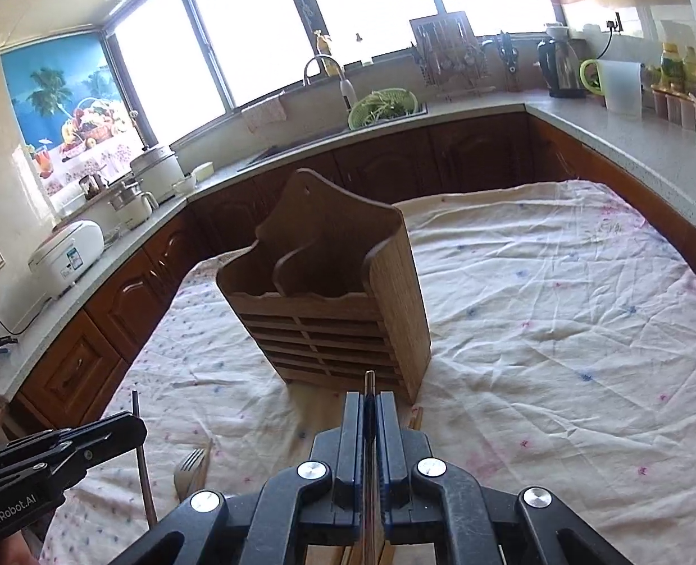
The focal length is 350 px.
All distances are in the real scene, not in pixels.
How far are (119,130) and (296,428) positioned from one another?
2.35 m

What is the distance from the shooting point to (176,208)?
4.442 ft

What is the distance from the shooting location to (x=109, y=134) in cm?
165.6

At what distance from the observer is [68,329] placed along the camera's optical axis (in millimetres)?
803

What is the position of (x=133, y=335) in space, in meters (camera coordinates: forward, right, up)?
(1.058, -0.772, -0.173)

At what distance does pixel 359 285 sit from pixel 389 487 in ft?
0.69

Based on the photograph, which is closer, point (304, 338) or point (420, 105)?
point (304, 338)

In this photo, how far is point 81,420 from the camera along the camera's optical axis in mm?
768

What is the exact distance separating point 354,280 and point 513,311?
0.16m

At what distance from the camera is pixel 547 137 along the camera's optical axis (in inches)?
32.82

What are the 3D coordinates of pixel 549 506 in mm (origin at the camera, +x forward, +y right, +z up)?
(55, 44, -49)

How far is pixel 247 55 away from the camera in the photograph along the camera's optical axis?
1.67 m

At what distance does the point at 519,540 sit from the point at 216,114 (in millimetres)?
2319

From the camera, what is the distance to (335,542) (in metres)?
0.06

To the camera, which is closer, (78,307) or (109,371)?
(78,307)

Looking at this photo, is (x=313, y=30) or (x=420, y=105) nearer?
(x=420, y=105)

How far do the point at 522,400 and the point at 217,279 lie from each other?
26.7 centimetres

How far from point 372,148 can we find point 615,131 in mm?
821

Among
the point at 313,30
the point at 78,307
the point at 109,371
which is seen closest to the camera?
the point at 78,307

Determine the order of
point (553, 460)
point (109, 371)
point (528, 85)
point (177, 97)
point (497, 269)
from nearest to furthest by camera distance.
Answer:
point (553, 460) → point (497, 269) → point (109, 371) → point (528, 85) → point (177, 97)

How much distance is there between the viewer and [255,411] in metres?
0.32

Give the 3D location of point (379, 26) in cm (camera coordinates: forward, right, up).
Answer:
(143.3, 14.1, 134.5)

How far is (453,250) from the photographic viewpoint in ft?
1.42
